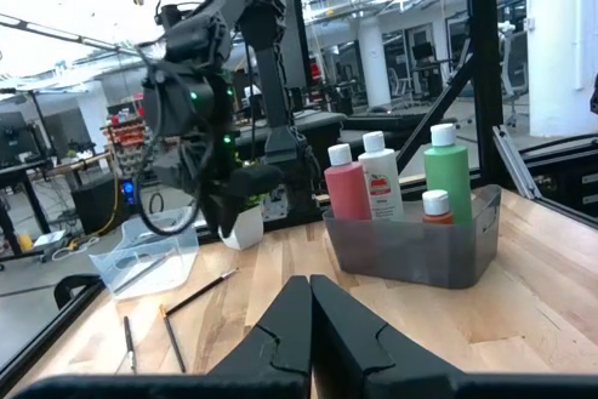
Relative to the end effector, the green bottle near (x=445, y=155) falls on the right.
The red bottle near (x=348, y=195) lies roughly 41.0cm from the fingertips.
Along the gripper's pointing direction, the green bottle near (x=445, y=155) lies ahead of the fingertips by 36.2cm.
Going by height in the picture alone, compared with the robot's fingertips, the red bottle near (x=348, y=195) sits higher.
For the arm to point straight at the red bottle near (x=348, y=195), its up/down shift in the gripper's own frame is 8.5cm down.
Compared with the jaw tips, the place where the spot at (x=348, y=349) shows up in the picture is lower.
